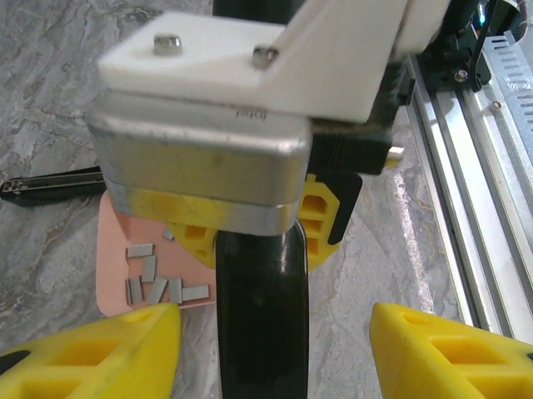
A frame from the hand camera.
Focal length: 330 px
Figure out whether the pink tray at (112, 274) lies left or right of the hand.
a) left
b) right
a
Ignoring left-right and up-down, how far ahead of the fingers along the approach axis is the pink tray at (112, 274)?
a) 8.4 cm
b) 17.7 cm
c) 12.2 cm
b
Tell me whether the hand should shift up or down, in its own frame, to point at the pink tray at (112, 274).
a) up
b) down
b
